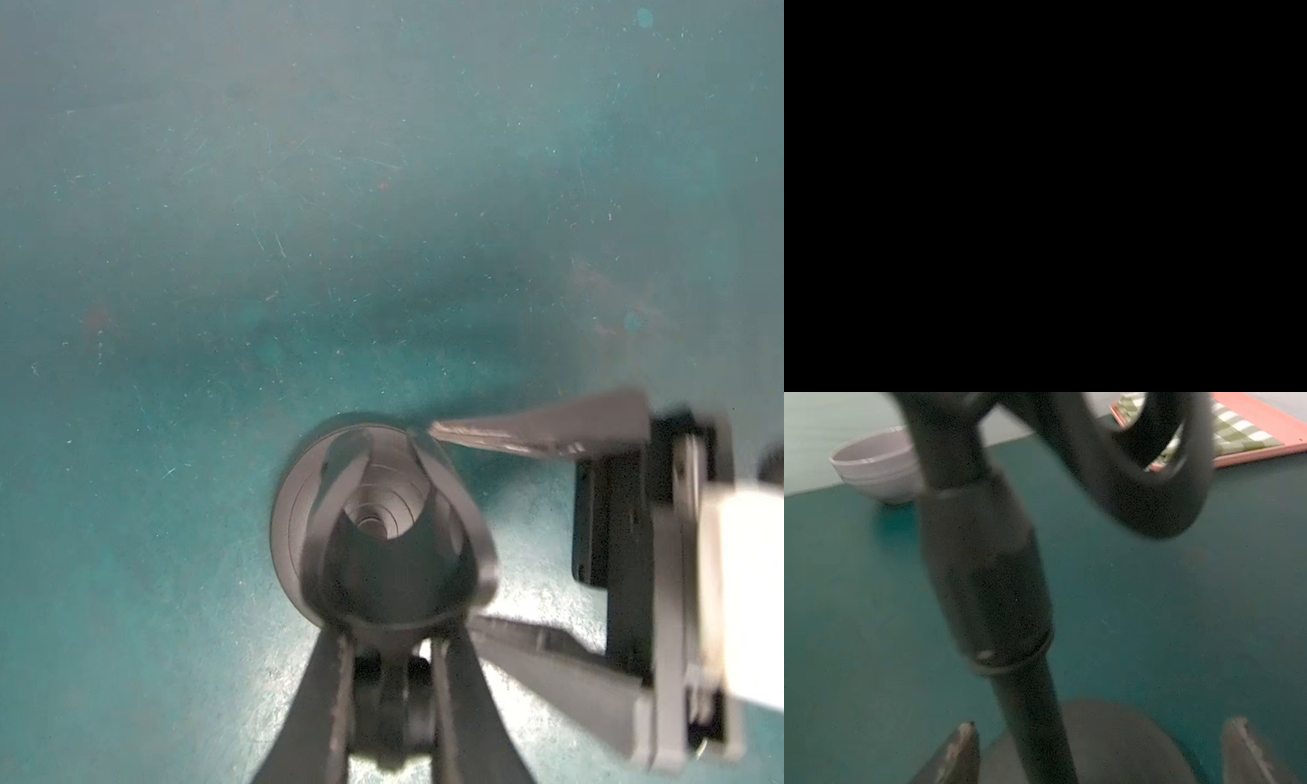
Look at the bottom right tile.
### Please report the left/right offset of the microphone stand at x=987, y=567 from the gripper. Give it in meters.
left: 0.023 meters

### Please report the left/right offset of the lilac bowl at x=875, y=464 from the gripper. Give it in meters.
left: 0.253 meters

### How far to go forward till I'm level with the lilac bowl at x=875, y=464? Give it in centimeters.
about 34.4 centimeters

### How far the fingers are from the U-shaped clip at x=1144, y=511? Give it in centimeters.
about 6.2 centimeters

